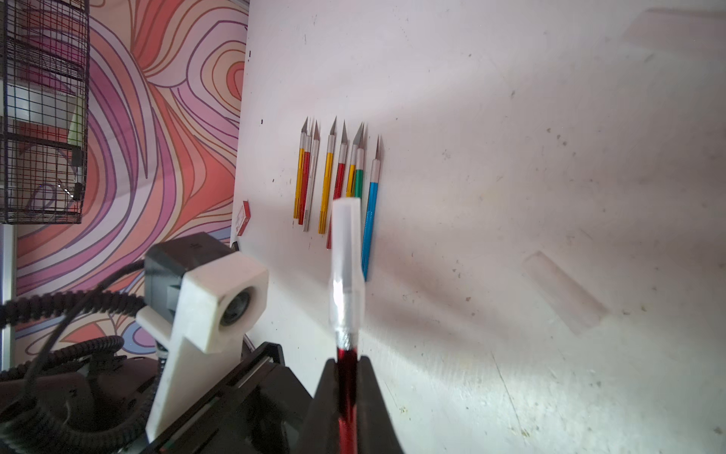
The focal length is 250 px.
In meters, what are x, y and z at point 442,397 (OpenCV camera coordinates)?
(0.069, 0.120, 0.192)

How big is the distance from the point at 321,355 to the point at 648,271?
0.292 m

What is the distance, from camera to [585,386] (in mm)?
132

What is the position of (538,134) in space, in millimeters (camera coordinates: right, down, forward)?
(113, -52, 153)

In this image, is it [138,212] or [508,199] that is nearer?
[508,199]

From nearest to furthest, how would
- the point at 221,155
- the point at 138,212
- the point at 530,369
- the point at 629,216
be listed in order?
the point at 629,216, the point at 530,369, the point at 138,212, the point at 221,155

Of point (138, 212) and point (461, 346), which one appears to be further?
point (138, 212)

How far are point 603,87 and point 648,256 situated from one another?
8.2cm

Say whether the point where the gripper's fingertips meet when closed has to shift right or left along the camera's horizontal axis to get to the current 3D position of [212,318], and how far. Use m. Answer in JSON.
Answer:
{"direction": "left", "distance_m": 0.054}

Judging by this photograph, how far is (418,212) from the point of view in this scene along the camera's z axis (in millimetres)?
216

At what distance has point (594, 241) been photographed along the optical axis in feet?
0.433

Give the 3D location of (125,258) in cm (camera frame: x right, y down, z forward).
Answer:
(-50.6, 6.7, 57.2)

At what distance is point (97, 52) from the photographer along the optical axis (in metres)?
0.508

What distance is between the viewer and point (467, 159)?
18.6 cm

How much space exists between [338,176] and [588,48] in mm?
216

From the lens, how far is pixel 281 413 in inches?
5.56

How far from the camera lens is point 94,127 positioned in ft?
1.699

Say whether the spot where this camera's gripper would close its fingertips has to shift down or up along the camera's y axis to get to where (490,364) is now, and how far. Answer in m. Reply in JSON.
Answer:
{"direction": "down", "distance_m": 0.034}

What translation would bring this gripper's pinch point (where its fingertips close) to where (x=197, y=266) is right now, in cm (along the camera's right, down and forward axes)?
(-6.4, -3.5, 1.1)

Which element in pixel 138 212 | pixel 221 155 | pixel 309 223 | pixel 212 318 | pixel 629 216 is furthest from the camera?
pixel 221 155

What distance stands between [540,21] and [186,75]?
2.313 feet

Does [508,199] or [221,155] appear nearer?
[508,199]

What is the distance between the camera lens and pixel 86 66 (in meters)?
0.440

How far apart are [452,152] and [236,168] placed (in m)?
0.563

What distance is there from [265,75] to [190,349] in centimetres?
51.9

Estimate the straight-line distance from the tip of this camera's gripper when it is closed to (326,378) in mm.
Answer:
23

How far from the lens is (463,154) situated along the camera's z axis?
18.8 cm
